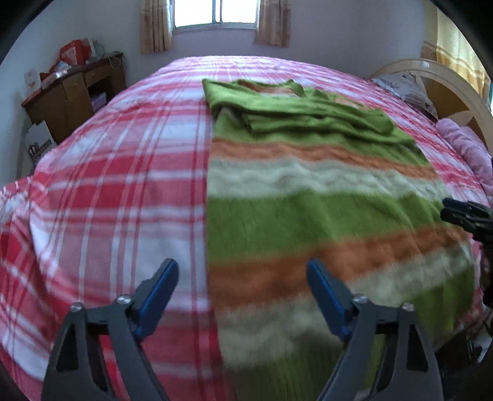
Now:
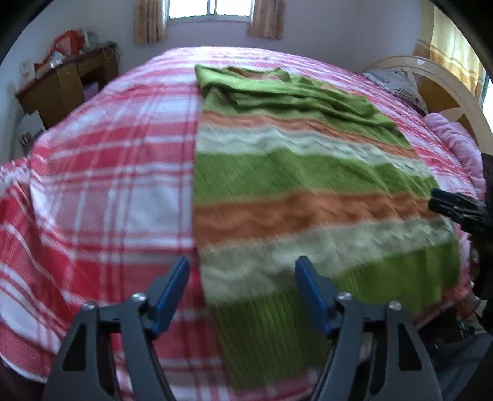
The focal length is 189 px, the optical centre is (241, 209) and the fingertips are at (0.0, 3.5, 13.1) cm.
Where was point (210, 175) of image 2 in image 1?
[225, 225]
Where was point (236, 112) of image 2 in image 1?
[251, 138]
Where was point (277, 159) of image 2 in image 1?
[300, 203]
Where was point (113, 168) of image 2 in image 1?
[115, 210]
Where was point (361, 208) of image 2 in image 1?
[386, 253]
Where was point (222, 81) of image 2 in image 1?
[234, 100]
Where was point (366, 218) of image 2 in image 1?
[390, 264]
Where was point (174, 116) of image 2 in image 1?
[182, 143]
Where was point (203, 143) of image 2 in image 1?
[216, 183]
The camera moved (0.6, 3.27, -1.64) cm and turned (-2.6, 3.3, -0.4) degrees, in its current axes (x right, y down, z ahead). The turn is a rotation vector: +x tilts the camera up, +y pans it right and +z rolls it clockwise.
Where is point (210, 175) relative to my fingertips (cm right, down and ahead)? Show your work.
Match in image 1: (225, 225)
Lens distortion: small
With the camera's turn undone = (225, 225) rotated by (2.6, -3.3, 0.4) degrees = (214, 216)
Disparity in y = 216 - 175 = 41 px
Pixels from centre = 216 - 209 = 7 px
Depth = (focal length × move down - pixels from centre × move ahead) / disparity = (189 × 3.27 - 7 × (-1.64)) / 41 = (618.03 - (-11.48)) / 41 = 629.51 / 41 = 15.4 cm
Right of the camera = (x - centre x) × depth / focal length = (210 - 241) × 15.4 / 189 = -2.5 cm
Down from the camera = (y - centre y) × depth / focal length = (175 - 209) × 15.4 / 189 = -2.8 cm
Offset = (right, down, depth) - fingertips = (-2.5, -2.8, 15.4) - (0.0, 3.5, 13.1) = (-2.5, -6.3, 2.3) cm
Would the fingertips close on that exact spot? no
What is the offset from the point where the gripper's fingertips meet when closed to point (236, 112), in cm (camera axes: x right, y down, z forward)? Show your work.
Match in image 1: (251, 138)
Lens distortion: too large to triangulate
Depth ≈ 20.8 cm
Right of the camera ≈ -0.6 cm
Down from the camera ≈ -11.9 cm
Offset = (right, down, depth) - fingertips = (-0.6, -11.9, 20.8) - (0.0, 3.5, 13.1) = (-0.6, -15.4, 7.7) cm
Would the fingertips close on that exact spot? no
